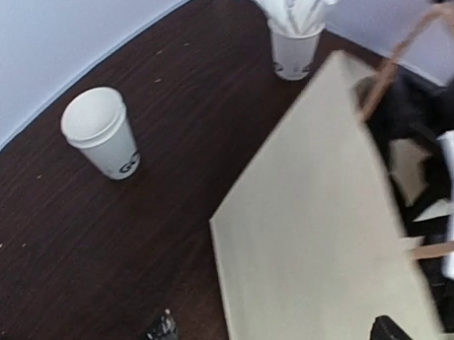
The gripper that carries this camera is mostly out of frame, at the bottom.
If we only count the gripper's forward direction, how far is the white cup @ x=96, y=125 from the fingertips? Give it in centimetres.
33.1
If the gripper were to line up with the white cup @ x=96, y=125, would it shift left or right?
left
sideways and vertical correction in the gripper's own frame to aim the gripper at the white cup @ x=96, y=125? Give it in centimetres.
left: 24.3, down: 3.6
